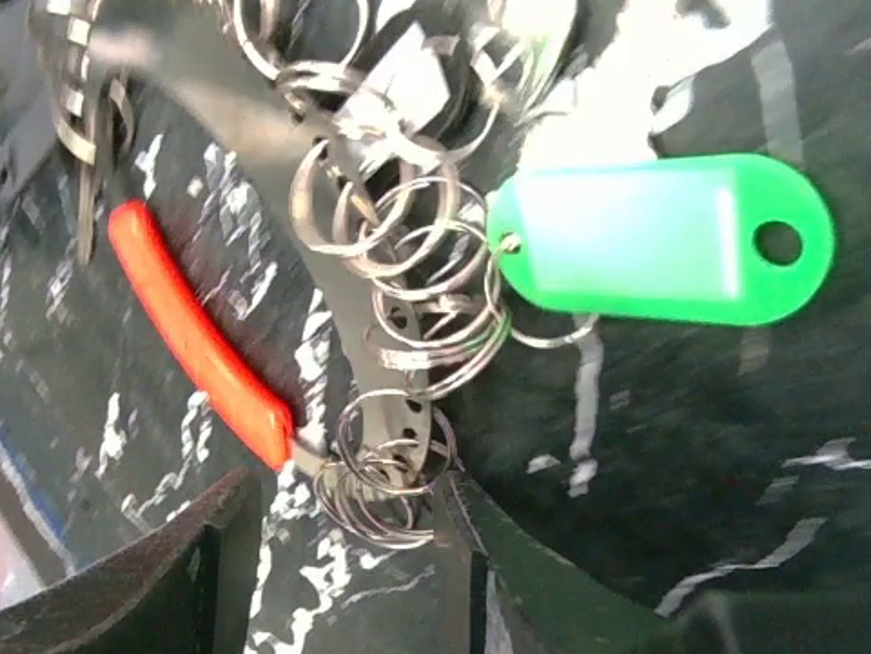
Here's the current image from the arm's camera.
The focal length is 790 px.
### A robot ignoring depth compares the image sizes of the green-tagged key at [679, 238] and the red grip. Would it overestimate or underestimate the true size of the red grip relative to the green-tagged key at [679, 238]?
underestimate

### In the camera view, does sliding the green-tagged key at [679, 238] toward the red grip mean moving it left or right?
left

### If the green-tagged key at [679, 238] were moved to exactly where the red grip is, would it look bigger in the photo?
no

### Swinging the camera left or right: which one points it more at the red grip?
left

